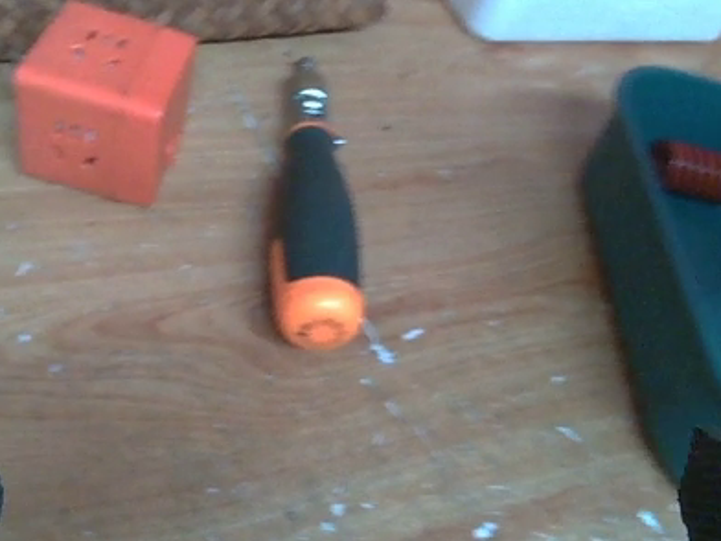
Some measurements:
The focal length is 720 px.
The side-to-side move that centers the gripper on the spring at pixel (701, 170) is 8 inches right.
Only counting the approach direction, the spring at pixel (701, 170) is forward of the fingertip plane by 12 inches.
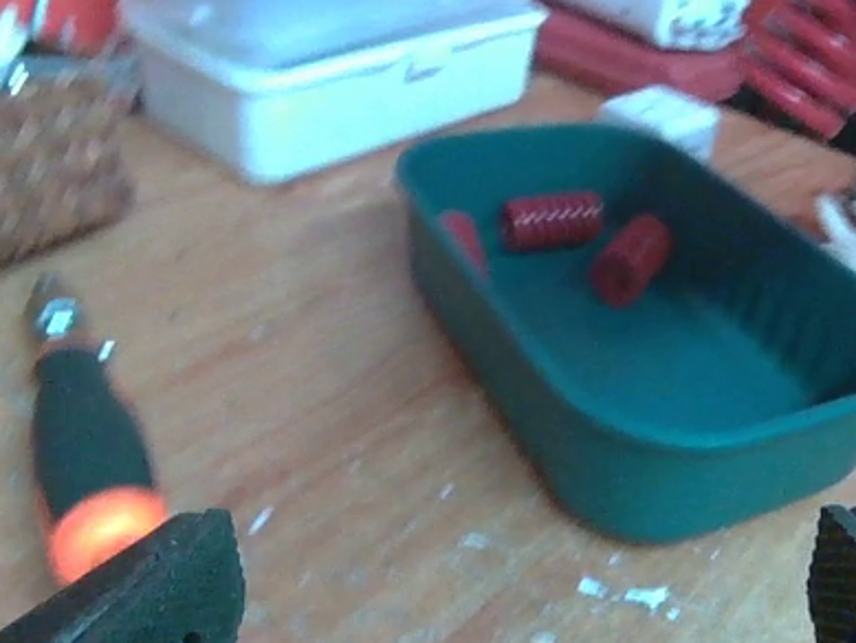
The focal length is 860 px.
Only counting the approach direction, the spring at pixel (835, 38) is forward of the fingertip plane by 4 inches.
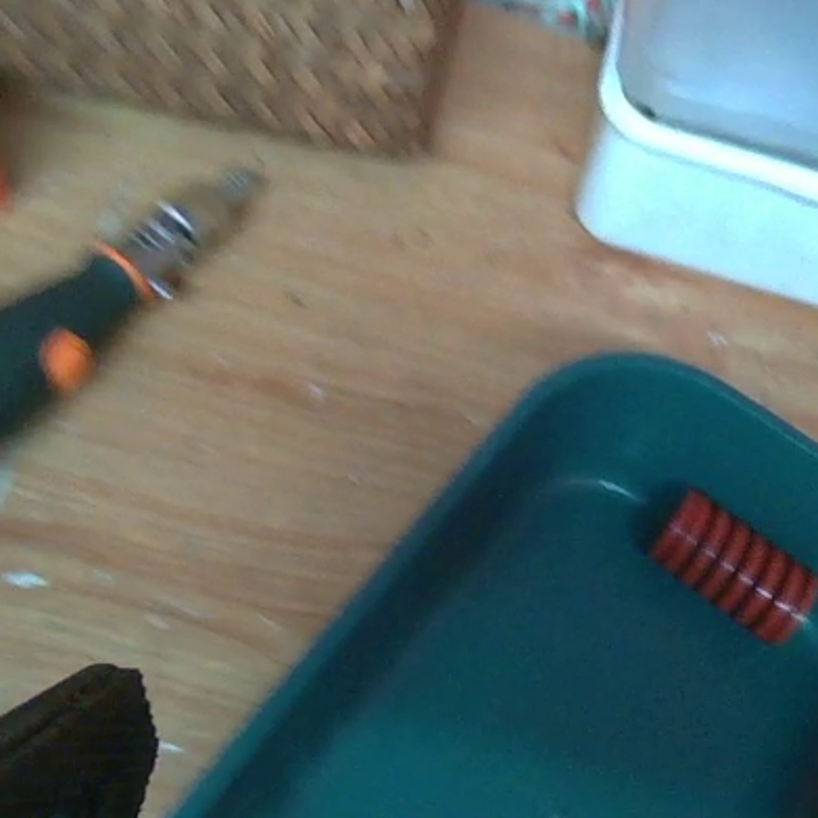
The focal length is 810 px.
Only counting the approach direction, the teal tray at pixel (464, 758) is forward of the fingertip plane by 4 inches.
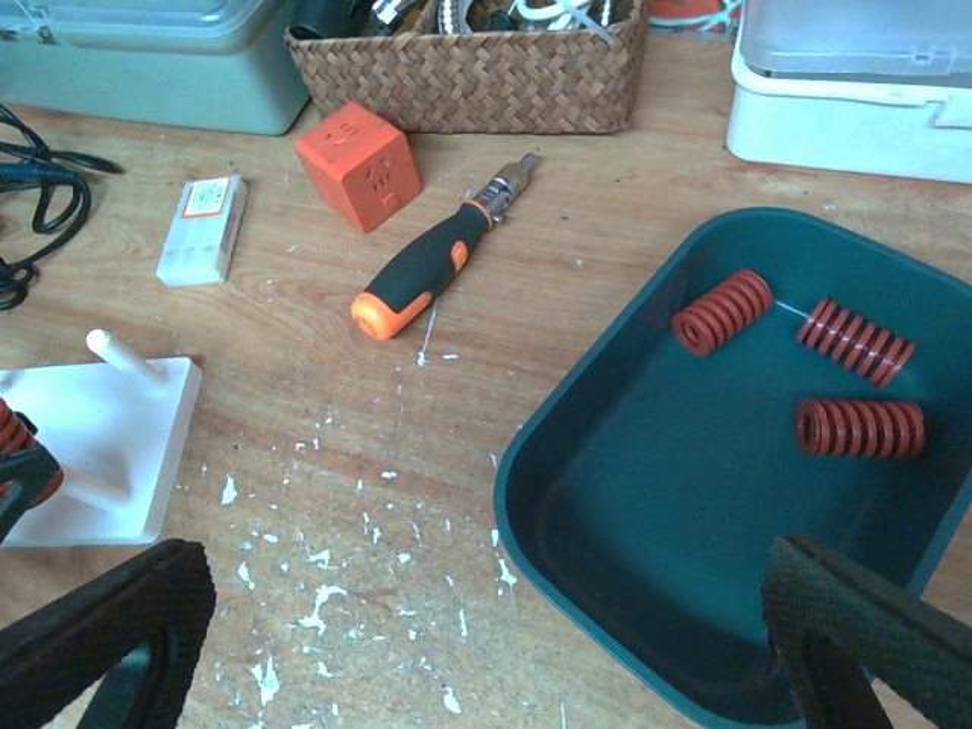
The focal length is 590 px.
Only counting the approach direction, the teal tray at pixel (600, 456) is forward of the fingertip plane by 8 inches.
